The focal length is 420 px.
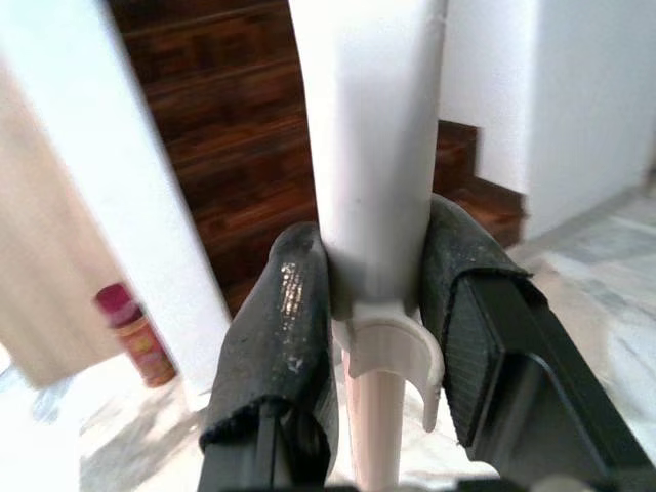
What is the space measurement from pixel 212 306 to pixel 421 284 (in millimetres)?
840

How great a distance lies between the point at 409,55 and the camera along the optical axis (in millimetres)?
60

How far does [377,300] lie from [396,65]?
0.041m

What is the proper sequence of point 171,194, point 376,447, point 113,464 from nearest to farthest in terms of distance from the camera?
point 376,447 < point 171,194 < point 113,464

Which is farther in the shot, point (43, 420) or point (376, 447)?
point (43, 420)

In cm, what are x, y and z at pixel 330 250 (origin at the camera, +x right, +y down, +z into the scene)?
(0.0, 0.2, 7.8)

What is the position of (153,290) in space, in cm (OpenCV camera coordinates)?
(-34.3, 9.7, 81.0)

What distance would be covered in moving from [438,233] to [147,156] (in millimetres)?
753

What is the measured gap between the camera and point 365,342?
0.079 m

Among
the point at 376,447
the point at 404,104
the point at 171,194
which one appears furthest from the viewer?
the point at 171,194

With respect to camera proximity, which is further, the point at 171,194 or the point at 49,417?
the point at 49,417

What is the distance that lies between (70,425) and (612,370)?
1.319 meters

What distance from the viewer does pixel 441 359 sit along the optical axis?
70 millimetres

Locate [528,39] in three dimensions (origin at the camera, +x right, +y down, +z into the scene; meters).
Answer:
(0.461, -0.465, 0.957)

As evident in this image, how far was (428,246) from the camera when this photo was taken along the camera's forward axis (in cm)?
7.6

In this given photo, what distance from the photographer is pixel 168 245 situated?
0.792 meters

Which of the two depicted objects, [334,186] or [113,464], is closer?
[334,186]

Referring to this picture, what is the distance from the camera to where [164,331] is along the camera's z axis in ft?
2.777

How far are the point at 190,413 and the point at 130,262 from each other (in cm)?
46.6

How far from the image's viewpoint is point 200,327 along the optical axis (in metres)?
0.872

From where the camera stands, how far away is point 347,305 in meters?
0.081

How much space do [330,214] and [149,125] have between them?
73.9 cm

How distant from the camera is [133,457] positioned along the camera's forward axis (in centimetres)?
95.6
